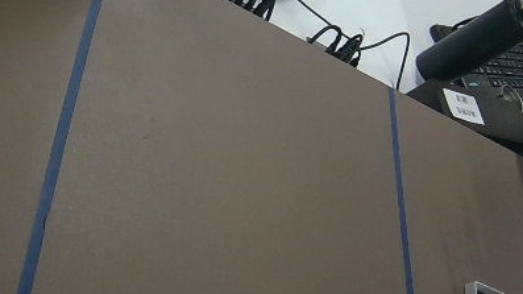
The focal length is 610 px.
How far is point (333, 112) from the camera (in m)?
0.699
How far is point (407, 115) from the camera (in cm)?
77.7
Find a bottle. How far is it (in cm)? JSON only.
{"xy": [513, 20], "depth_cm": 91.8}
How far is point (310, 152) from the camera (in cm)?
64.8
